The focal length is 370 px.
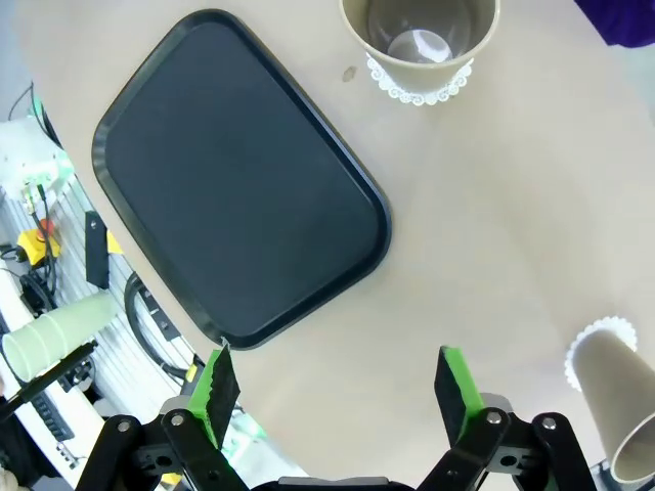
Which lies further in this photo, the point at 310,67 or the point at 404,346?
the point at 404,346

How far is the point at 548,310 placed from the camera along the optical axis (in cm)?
33.2

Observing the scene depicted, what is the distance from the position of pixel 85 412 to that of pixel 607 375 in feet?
3.280

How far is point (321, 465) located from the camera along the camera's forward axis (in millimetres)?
451

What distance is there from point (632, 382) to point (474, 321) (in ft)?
0.568

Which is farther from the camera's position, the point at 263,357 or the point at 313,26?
the point at 263,357

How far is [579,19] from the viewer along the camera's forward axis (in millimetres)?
247

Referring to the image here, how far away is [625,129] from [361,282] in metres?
0.314

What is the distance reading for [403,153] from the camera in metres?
0.327

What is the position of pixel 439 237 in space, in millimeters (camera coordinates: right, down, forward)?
(100, -16, 340)

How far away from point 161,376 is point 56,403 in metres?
0.410

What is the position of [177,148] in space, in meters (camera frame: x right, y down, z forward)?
(-0.170, -0.117, 0.373)

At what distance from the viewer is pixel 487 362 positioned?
0.363 meters

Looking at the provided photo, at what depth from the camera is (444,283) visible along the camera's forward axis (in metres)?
0.351

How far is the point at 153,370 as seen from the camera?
2.241 ft

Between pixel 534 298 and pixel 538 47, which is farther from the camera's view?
pixel 534 298

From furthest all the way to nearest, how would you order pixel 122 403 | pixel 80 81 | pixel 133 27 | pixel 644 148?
1. pixel 122 403
2. pixel 80 81
3. pixel 133 27
4. pixel 644 148

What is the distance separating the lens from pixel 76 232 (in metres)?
0.637

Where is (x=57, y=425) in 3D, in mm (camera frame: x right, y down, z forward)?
(-769, 475, 754)

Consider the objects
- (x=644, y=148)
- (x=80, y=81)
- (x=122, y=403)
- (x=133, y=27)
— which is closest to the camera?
(x=644, y=148)

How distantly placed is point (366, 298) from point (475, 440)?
292mm

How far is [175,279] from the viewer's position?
417 millimetres

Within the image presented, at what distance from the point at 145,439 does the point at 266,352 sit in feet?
1.118
